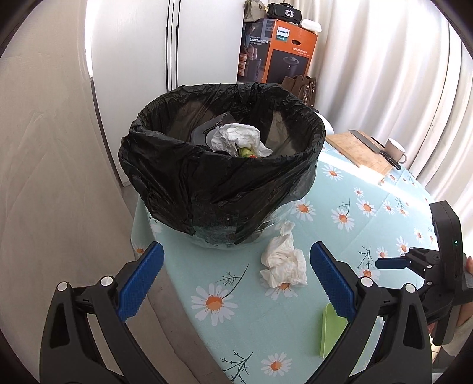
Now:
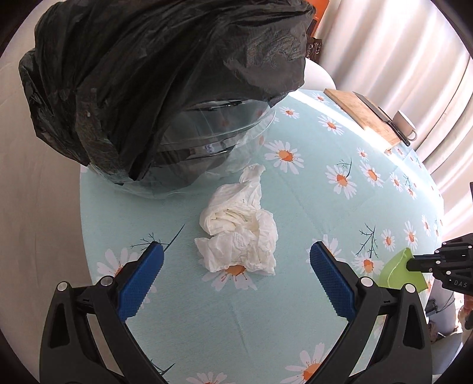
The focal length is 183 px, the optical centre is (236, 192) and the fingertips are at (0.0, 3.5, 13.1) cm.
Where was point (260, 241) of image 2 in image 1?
[298, 266]
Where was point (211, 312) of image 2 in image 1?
[273, 314]
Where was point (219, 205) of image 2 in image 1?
[274, 250]
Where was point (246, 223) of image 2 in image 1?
[289, 258]
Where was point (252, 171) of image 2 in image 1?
[287, 226]
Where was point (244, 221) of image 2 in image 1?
[286, 257]
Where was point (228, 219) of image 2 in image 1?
[278, 257]
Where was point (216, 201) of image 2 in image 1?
[272, 248]
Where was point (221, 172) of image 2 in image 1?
[271, 231]
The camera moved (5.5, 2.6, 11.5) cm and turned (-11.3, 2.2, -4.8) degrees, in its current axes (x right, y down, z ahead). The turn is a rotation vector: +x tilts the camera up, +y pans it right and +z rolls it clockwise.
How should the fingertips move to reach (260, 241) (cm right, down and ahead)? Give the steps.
Match in image 1: (298, 266)
Lens distortion: too large to triangulate
Depth by eye ≈ 15.6 cm
Right of the camera ≈ 2.1 cm
Down from the camera ≈ 4.4 cm
From the fingertips = (right, down, depth) - fingertips = (2.1, 4.4, 15.6) - (0.0, 3.5, 13.1) = (2.1, 0.9, 2.5) cm
Would the fingertips close on that exact spot? no
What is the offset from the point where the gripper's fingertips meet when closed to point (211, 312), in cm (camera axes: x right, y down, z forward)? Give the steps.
Match in image 1: (273, 314)
Lens distortion: too large to triangulate
Depth by eye ≈ 13.9 cm
Right of the camera ≈ -2.2 cm
Down from the camera ≈ 11.0 cm
From the fingertips = (right, down, depth) - fingertips = (-2.2, 11.0, 13.9) - (0.0, 3.5, 13.1) = (-2.2, 7.5, 0.8) cm
Would the fingertips close on that exact spot? no
